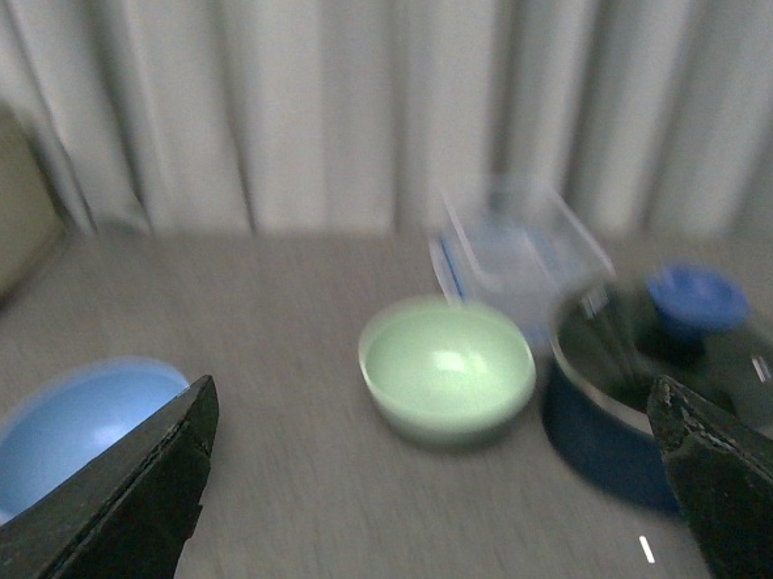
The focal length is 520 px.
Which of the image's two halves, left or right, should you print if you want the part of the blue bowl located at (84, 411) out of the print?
right

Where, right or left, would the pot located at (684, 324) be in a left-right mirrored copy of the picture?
left

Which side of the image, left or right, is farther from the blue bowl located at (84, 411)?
right

